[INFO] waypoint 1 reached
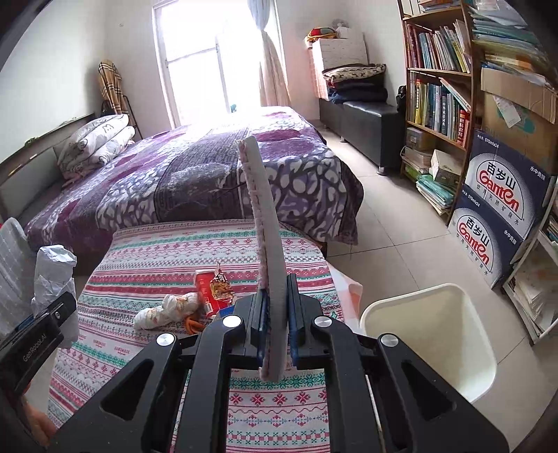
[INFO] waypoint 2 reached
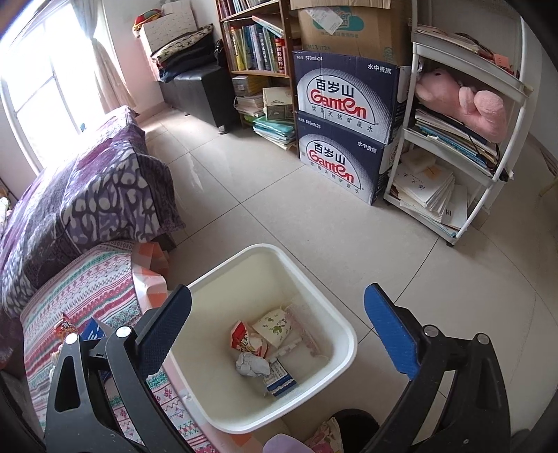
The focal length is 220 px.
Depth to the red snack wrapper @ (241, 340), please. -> The red snack wrapper @ (241, 340) sits about 425 mm away.
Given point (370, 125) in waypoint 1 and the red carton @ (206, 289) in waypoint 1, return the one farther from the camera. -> point (370, 125) in waypoint 1
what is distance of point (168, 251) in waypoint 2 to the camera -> I'd say 655 mm.
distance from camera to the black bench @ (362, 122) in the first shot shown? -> That's 1174 mm.
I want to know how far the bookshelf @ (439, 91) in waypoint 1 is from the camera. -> 620 mm from the camera.
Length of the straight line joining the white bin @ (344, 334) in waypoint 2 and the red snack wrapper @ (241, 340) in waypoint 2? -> Looks like 269 mm.
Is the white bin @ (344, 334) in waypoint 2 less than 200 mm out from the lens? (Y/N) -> N.
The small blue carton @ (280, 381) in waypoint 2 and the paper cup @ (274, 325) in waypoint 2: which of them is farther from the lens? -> The paper cup is the more distant one.
